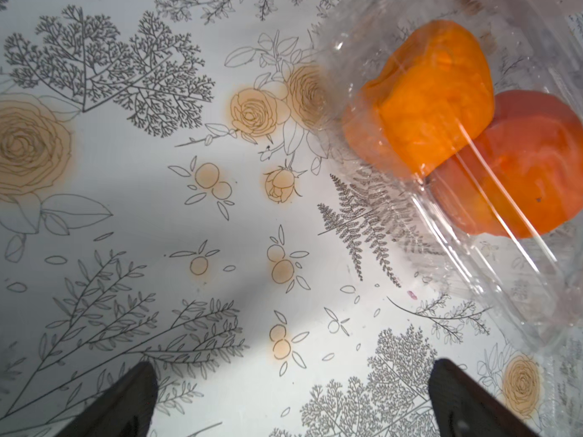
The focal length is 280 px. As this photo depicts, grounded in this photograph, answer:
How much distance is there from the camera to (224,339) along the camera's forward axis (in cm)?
13.9

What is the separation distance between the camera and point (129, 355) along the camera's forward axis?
4.91 inches

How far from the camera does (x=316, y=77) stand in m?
0.172

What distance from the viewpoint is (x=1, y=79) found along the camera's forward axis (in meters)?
0.118

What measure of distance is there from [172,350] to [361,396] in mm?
105

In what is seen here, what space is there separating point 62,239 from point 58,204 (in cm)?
1.4

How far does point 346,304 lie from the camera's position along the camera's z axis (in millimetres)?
164

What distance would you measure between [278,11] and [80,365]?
198 mm

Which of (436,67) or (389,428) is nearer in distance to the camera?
(436,67)

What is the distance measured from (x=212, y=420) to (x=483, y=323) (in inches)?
7.26

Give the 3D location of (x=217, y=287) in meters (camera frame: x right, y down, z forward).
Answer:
(-0.036, 0.032, 0.140)

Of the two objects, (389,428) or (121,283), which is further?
(389,428)

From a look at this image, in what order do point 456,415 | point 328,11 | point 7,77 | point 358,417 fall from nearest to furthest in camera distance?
point 456,415 < point 7,77 < point 358,417 < point 328,11

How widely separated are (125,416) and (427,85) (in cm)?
16.2

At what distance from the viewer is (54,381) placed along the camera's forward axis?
11.5cm

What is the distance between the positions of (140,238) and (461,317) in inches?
7.96

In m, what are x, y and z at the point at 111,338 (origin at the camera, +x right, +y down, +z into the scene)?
(-0.078, 0.049, 0.123)

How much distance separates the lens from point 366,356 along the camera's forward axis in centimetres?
16.5

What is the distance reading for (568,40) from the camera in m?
0.279

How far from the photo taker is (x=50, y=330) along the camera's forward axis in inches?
4.56

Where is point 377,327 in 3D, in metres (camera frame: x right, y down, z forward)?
(0.051, 0.060, 0.170)

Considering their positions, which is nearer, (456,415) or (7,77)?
(456,415)

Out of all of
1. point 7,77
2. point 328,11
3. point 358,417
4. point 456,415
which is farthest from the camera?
point 328,11
